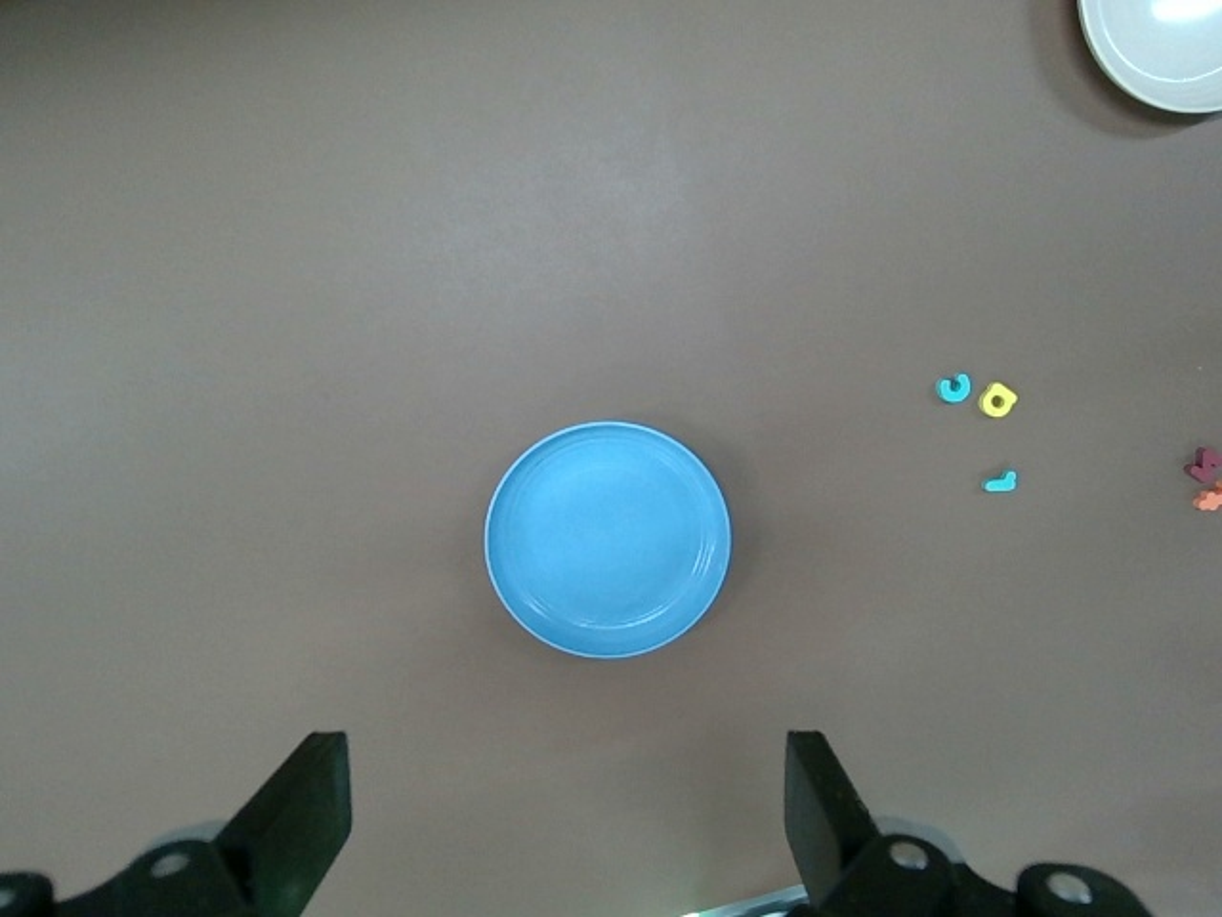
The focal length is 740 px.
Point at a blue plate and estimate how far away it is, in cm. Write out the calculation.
Position in the image: (608, 520)
Opposite edges: (485, 540), (730, 540)
Span in the image = 730 - 485 = 245 px
True span ~ 19.7 cm
Distance from the camera = focal length * true span / span in the image = 740 * 19.7 / 245 = 59.5 cm
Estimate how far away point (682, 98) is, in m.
0.554
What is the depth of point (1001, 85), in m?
0.557
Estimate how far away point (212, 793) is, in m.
0.656
